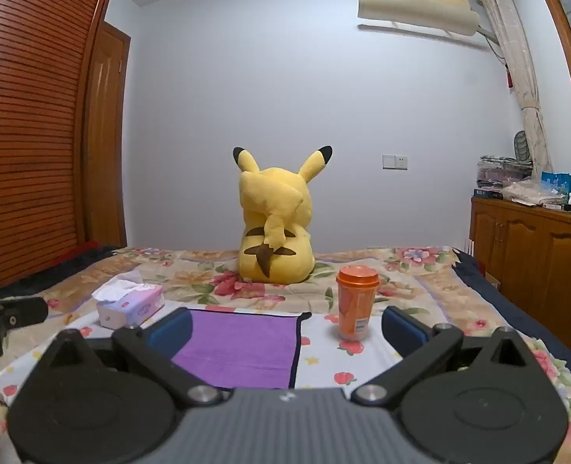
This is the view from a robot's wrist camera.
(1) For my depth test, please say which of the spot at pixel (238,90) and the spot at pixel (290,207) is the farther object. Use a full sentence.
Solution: Of the spot at pixel (238,90) and the spot at pixel (290,207), the one with the larger depth is the spot at pixel (238,90).
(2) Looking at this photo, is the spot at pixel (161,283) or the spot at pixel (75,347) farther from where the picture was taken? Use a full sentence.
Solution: Ranking the spot at pixel (161,283) and the spot at pixel (75,347) by depth, the farther comes out as the spot at pixel (161,283).
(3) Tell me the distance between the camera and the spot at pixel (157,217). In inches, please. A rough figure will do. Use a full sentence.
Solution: The spot at pixel (157,217) sits 79 in from the camera.
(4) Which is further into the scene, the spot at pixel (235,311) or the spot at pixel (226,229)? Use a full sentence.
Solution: Of the spot at pixel (235,311) and the spot at pixel (226,229), the camera is farther from the spot at pixel (226,229).
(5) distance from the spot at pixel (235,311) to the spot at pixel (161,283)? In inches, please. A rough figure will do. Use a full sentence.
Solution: From the spot at pixel (235,311) to the spot at pixel (161,283) it is 15 in.
